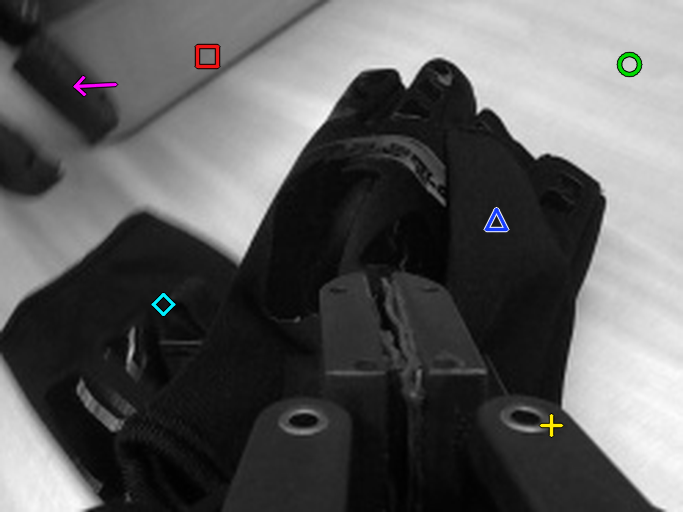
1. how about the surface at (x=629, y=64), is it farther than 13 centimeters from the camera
yep
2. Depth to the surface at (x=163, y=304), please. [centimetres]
23.9 centimeters
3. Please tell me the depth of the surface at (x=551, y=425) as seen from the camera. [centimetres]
6.9 centimeters
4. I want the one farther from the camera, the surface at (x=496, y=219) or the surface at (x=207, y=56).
the surface at (x=207, y=56)
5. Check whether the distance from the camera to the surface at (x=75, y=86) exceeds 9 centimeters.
yep
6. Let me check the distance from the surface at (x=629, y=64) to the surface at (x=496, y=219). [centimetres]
20.1 centimeters
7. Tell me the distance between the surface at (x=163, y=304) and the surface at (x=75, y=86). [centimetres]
9.0 centimeters
